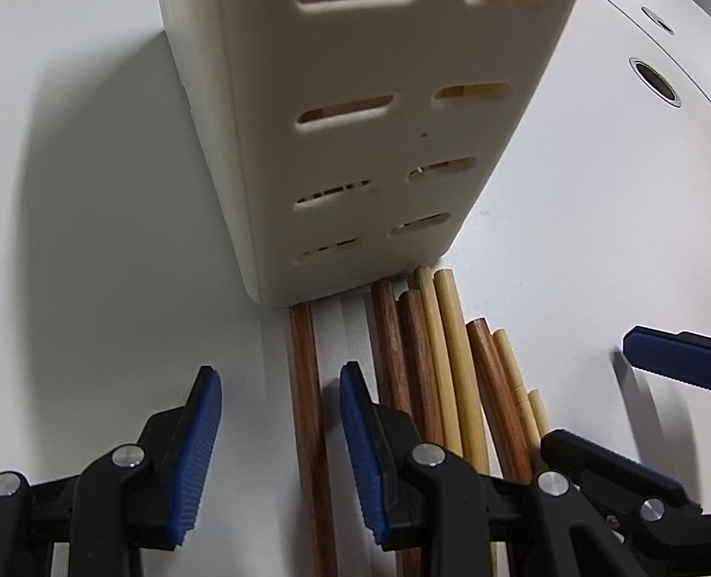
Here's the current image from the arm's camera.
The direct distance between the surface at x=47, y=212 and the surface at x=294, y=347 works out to 0.120 metres.
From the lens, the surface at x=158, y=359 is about 0.122 metres away.
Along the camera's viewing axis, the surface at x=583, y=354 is 0.149 metres out.
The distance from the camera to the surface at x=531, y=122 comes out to 0.204 metres.
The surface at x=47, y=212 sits 0.137 metres from the camera.
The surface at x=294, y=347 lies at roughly 0.129 metres from the camera.
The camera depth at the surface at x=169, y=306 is 0.130 metres.
